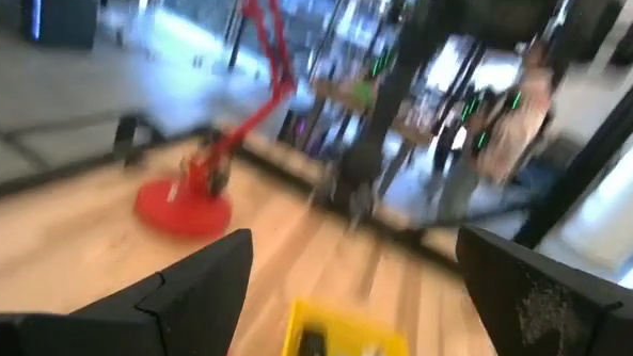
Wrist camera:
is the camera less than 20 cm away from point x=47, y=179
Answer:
nope
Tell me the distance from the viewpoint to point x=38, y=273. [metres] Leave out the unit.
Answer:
0.388
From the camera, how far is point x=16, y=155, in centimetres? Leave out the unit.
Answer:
188.6
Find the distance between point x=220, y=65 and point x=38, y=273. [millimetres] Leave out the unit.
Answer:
5024
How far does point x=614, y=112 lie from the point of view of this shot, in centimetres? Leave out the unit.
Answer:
56.4
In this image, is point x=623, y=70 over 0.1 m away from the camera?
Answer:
yep
